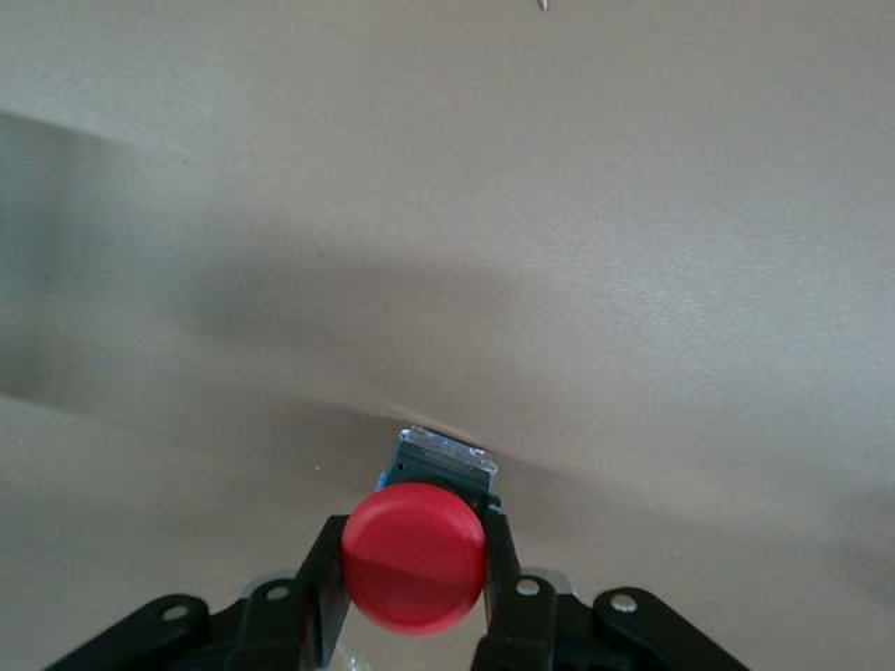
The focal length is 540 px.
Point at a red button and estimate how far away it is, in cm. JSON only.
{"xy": [411, 538], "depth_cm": 14.2}
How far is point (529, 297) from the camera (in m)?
0.212
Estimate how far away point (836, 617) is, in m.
0.225
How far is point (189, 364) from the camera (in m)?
0.221
